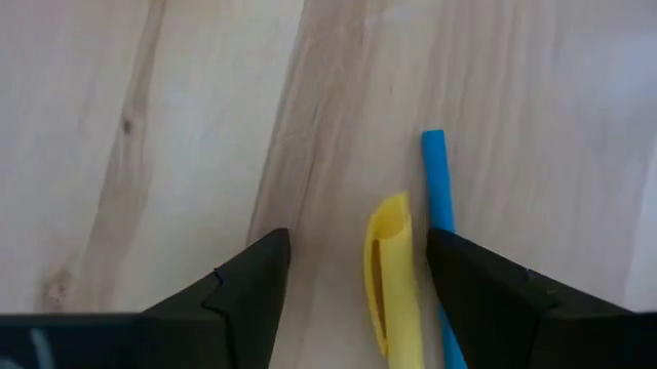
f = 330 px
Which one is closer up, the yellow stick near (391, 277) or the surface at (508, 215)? yellow stick near (391, 277)
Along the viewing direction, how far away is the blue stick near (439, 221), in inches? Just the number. 4.5
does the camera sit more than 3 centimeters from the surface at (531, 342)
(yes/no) yes
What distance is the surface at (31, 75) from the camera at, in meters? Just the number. 0.107
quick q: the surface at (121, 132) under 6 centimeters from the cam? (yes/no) no
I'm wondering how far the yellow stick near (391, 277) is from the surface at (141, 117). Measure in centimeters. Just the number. 10.0
